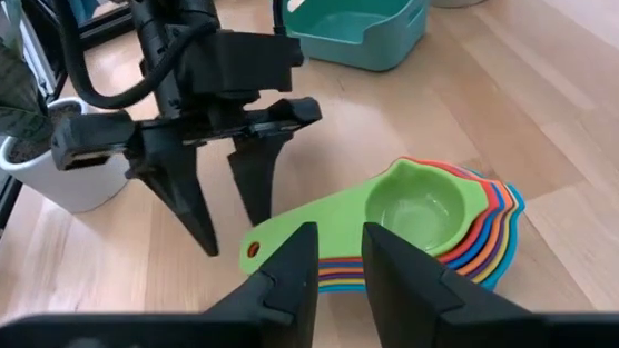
Can you tell how far the spot at pixel 393,93 is from the camera (m)? A rough figure will do. 0.34m.
how far is the spot at pixel 375,182 from the spot at pixel 529,126 in real life
Use m. A rough figure will do. 0.17m.
How far is the spot at pixel 393,93 to the spot at pixel 0,307 (m)? A rough figure will do. 0.40m.
Depth to the spot at pixel 127,289, please. Use m. A rough figure will do. 0.29m.
The spot at pixel 529,126 vs the spot at pixel 440,198: how much deeper into the scene is the first (m)? A rough figure will do. 0.09m.
how far between the spot at pixel 512,11 and the spot at pixel 440,198
Use m. A rough figure will do. 0.29m.
